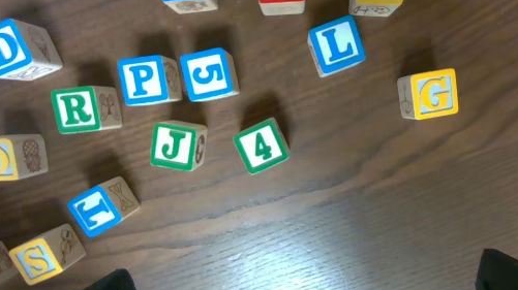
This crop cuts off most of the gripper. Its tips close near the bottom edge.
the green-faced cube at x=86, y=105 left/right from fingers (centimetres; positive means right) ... -14
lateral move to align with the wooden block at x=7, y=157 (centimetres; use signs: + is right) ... -20
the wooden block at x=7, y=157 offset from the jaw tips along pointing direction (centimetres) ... 14
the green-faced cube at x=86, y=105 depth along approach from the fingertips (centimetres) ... 15
